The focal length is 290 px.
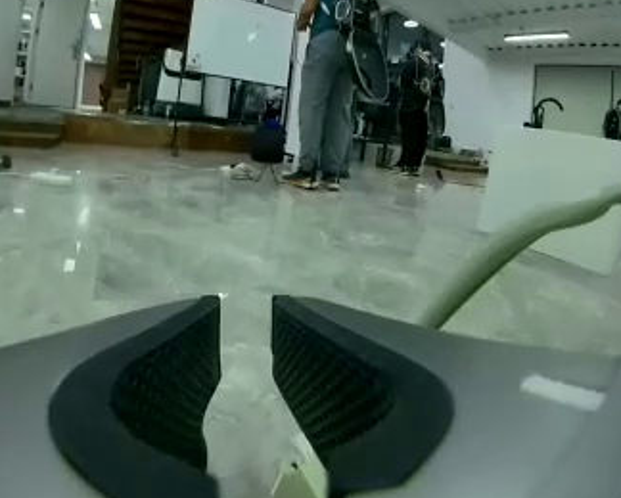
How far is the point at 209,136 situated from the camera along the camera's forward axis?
2792mm

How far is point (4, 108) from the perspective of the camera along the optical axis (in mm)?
1842

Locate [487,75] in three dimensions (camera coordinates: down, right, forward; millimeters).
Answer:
(-3335, 3963, 5114)

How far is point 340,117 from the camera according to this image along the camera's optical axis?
1768 mm

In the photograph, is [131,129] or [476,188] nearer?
[131,129]

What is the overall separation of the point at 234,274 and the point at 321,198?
1.026 meters

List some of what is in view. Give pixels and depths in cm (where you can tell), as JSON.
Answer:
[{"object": "white block", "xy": [564, 196]}, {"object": "handle", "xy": [520, 232]}, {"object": "whiteboard", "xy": [240, 37], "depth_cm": 223.5}]

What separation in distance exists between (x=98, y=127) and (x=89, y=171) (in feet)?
4.327

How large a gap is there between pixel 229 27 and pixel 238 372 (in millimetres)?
2897

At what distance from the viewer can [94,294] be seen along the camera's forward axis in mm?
525

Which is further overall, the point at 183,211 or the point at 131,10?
the point at 131,10

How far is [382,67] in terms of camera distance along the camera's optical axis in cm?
158.6

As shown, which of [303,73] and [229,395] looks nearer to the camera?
[229,395]

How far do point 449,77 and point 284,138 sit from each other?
5.337 m

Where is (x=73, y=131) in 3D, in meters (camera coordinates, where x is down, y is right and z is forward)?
(-1.008, -2.244, 1.999)

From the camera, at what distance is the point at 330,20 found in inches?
55.18

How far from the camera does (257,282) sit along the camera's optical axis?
0.739 m

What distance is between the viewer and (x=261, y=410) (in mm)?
422
